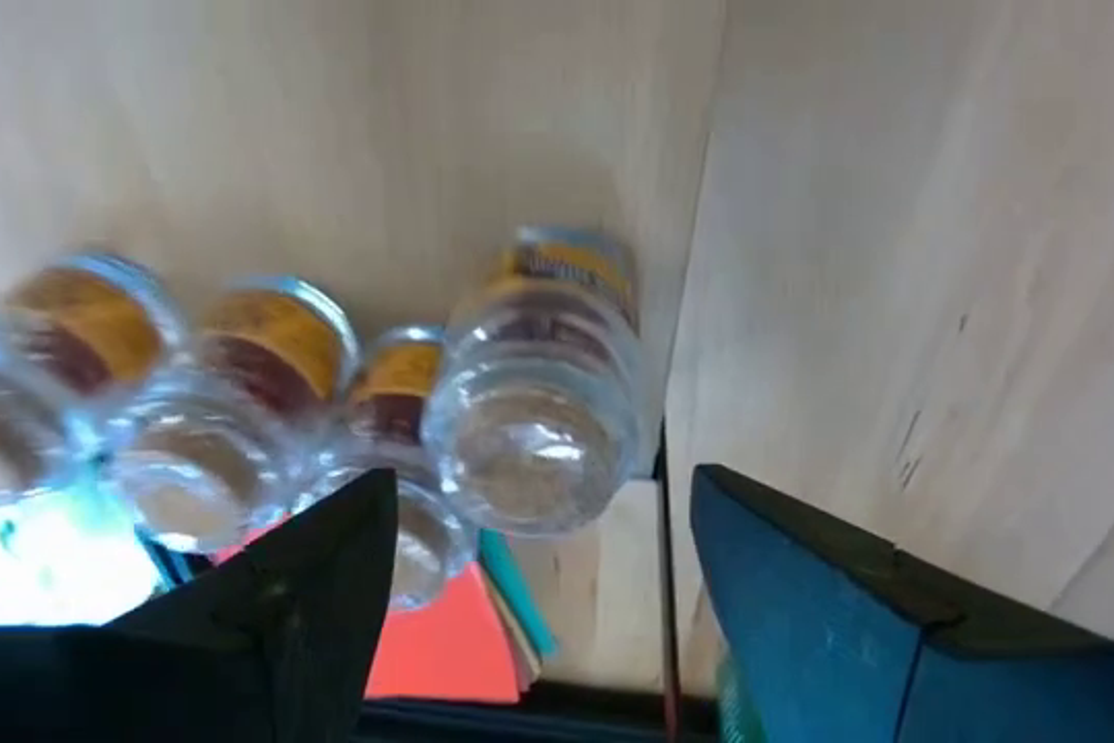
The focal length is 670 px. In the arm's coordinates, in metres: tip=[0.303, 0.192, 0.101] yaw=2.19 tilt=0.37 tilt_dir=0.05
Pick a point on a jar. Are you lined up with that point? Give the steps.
Jar: pixel (533, 420)
Going straight down, the gripper lands at: (553, 458)
Error right in the picture ≈ -0.005 m
Error up in the picture ≈ 0.006 m
Picture right, in the arm's axes = (cos(yaw), sin(yaw)) = (cos(2.19), sin(2.19)) = (-0.580, 0.814)
Picture up, in the arm's axes = (-sin(yaw), cos(yaw)) = (-0.814, -0.580)
Move = error right × picture right + error up × picture up = -0.005 × (-0.580, 0.814) + 0.006 × (-0.814, -0.580) = (-0.002, -0.008) m
New position = tip + move = (0.303, 0.192) + (-0.002, -0.008) = (0.301, 0.184) m
Distance to move = √((-0.002)² + (-0.008)²) = 0.008 m
Lined up (within 0.02 m)? 0.008 < 0.02, so yes
